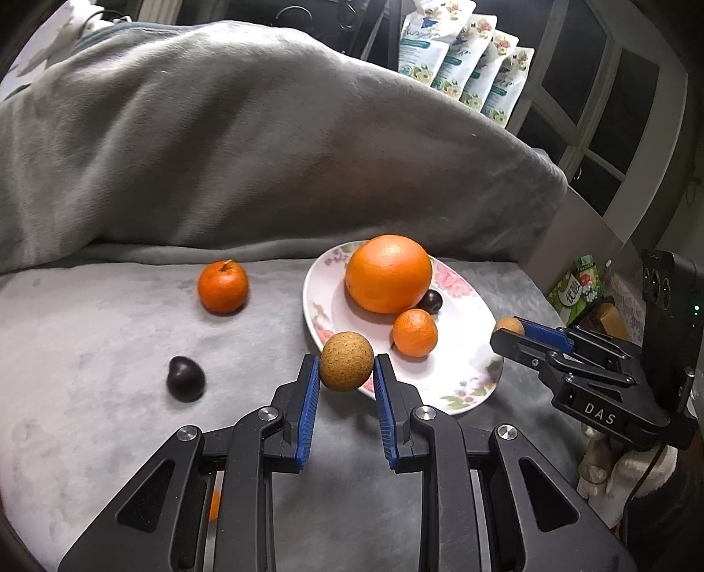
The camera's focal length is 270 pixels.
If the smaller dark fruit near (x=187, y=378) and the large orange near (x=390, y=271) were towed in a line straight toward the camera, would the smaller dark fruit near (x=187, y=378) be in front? yes
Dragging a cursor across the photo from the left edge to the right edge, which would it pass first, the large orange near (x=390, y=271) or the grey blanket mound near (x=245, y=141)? the grey blanket mound
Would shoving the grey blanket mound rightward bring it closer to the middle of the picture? yes
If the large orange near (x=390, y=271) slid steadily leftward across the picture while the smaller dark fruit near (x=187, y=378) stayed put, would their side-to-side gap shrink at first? yes
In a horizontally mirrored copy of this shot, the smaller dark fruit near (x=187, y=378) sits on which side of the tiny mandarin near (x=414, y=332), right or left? right
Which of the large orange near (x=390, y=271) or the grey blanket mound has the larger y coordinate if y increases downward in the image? the large orange
